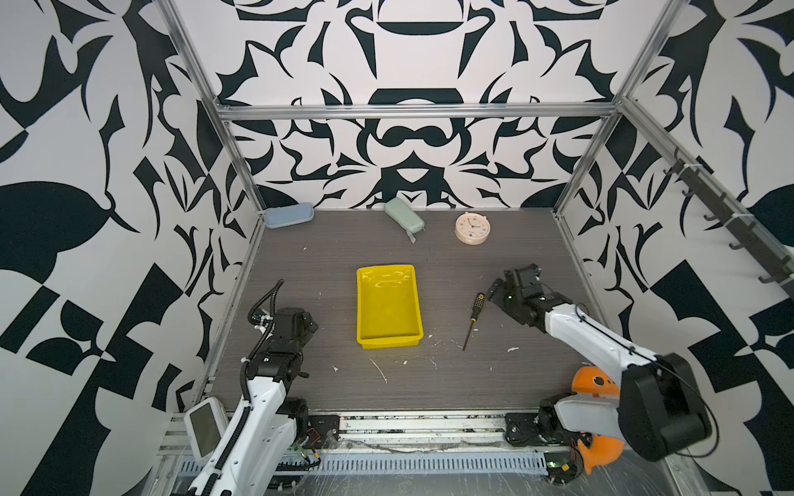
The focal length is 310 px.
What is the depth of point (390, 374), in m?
0.841
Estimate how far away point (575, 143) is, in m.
1.055
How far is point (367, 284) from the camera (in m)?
1.026
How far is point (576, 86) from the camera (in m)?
0.918
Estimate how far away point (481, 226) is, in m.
1.149
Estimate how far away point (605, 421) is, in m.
0.522
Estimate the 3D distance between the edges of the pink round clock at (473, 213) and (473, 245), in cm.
13.4
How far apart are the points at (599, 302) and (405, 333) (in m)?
0.654
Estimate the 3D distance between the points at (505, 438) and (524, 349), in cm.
24.4
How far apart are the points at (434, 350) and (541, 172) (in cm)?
75.0
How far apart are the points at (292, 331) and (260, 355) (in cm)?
7.5
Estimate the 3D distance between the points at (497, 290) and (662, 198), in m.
0.485
